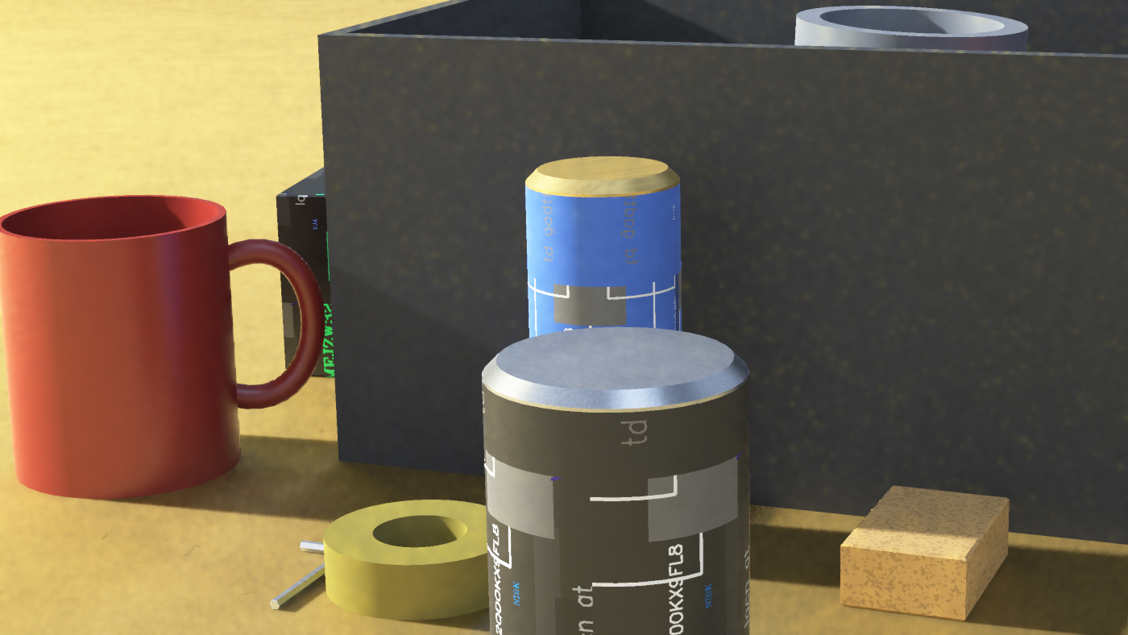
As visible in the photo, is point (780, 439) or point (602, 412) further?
point (780, 439)

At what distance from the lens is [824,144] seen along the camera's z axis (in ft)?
2.578

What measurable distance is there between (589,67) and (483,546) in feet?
0.611

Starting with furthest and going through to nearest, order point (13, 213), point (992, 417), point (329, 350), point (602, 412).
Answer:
point (329, 350), point (13, 213), point (992, 417), point (602, 412)

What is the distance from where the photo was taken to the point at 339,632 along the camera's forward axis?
0.717 meters

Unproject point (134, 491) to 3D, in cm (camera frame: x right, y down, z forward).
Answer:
(-16.4, 6.7, 85.4)

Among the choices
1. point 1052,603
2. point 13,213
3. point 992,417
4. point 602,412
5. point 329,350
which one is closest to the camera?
point 602,412

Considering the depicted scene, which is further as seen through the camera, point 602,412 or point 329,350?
point 329,350

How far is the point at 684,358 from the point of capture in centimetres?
61.5

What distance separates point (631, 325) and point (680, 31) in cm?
34.0

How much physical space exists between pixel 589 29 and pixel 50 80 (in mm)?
1008

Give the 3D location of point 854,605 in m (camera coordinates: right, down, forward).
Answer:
(0.095, 0.094, 0.728)

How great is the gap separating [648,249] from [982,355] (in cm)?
12.8

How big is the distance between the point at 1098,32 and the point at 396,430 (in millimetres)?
365

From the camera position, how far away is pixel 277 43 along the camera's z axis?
219.4 centimetres

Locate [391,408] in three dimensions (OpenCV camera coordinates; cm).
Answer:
(-6.8, 3.6, 87.8)

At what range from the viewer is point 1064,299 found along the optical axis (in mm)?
767

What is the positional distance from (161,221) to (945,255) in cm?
32.6

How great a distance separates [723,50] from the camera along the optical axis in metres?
0.792

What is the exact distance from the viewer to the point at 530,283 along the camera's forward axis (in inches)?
30.22

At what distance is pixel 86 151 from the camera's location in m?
1.609

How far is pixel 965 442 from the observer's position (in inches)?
31.20
